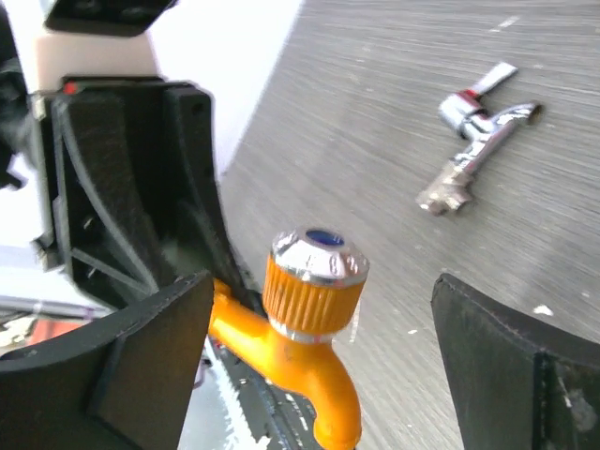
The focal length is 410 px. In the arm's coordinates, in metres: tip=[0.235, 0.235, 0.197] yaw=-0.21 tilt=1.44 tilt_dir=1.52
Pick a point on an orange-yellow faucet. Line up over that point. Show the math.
Orange-yellow faucet: pixel (317, 266)
Spot straight below the gripper: (319, 279)
Offset right in the picture ≈ 0.006 m
Offset up in the picture ≈ 0.001 m
Picture right, in the arm's axes = (cos(yaw), sin(yaw)) = (cos(-0.21), sin(-0.21)) = (0.978, -0.208)
Picture up, in the arm's axes = (-sin(yaw), cos(yaw)) = (0.208, 0.978)
Move = offset right × picture right + offset up × picture up = 0.006 × (0.978, -0.208) + 0.001 × (0.208, 0.978) = (0.006, 0.000) m
Goal = tip + move = (0.235, 0.235) + (0.006, 0.000) = (0.241, 0.235) m
Distance to move = √(0.006² + 0.000²) = 0.006 m
Lined up already (within 0.02 m)? 0.006 < 0.02, so yes
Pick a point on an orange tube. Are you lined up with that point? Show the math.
Orange tube: pixel (301, 366)
Spot straight below the gripper: (319, 279)
Offset right in the picture ≈ -0.024 m
Offset up in the picture ≈ -0.027 m
Picture right, in the arm's axes = (cos(yaw), sin(yaw)) = (cos(-0.21), sin(-0.21)) = (0.978, -0.208)
Picture up, in the arm's axes = (-sin(yaw), cos(yaw)) = (0.208, 0.978)
Move = offset right × picture right + offset up × picture up = -0.024 × (0.978, -0.208) + (-0.027) × (0.208, 0.978) = (-0.029, -0.021) m
Goal = tip + move = (0.235, 0.235) + (-0.029, -0.021) = (0.206, 0.214) m
Distance to move = √((-0.029)² + (-0.021)²) = 0.036 m
Lined up (within 0.02 m)? 0.036 ≥ 0.02, so no
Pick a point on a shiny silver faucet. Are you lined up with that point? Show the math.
Shiny silver faucet: pixel (486, 128)
Spot straight below the gripper: (319, 279)
Offset right in the picture ≈ 0.009 m
Offset up in the picture ≈ 0.158 m
Picture right, in the arm's axes = (cos(yaw), sin(yaw)) = (cos(-0.21), sin(-0.21)) = (0.978, -0.208)
Picture up, in the arm's axes = (-sin(yaw), cos(yaw)) = (0.208, 0.978)
Move = offset right × picture right + offset up × picture up = 0.009 × (0.978, -0.208) + 0.158 × (0.208, 0.978) = (0.042, 0.153) m
Goal = tip + move = (0.235, 0.235) + (0.042, 0.153) = (0.277, 0.388) m
Distance to move = √(0.042² + 0.153²) = 0.159 m
Lined up (within 0.02 m)? 0.159 ≥ 0.02, so no
